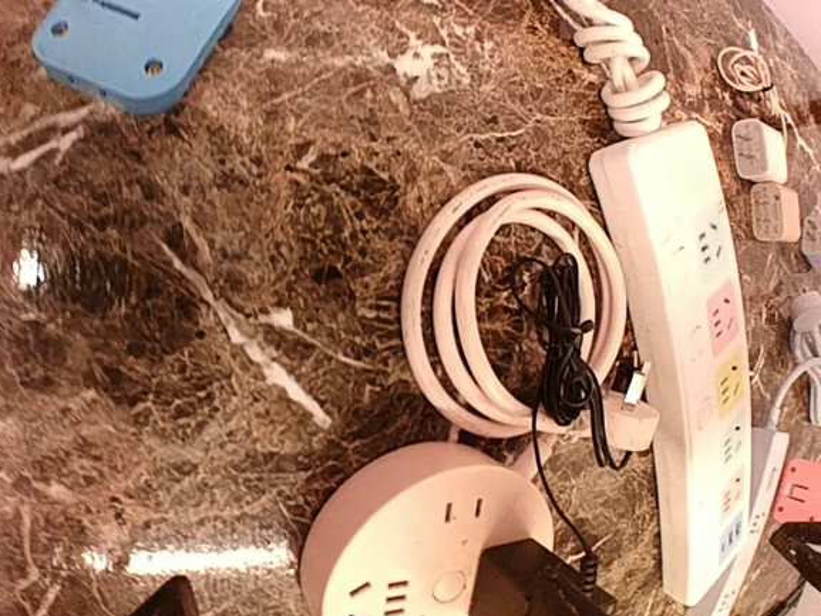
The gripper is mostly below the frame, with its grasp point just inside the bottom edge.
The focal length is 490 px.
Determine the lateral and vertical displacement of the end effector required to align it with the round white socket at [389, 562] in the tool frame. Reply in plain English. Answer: Move 0.9 centimeters to the right and 4.3 centimeters down.
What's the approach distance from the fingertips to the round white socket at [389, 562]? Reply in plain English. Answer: I'd say 4.8 centimeters.
